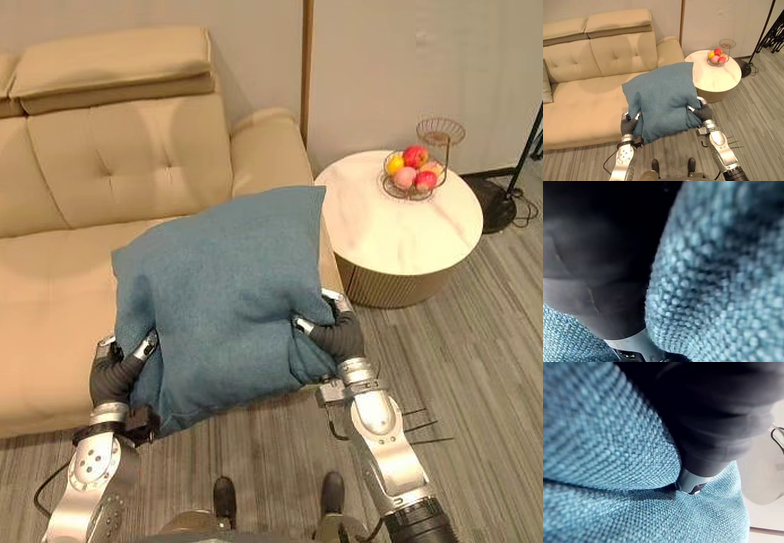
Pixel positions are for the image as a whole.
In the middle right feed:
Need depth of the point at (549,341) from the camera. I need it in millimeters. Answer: about 92 mm
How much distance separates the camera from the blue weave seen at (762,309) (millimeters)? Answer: about 51 mm
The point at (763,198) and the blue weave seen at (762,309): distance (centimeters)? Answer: about 2.4 cm
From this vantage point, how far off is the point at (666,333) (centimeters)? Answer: about 7.2 cm
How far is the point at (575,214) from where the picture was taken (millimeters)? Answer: about 53 mm
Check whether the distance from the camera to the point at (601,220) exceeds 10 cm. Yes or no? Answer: no
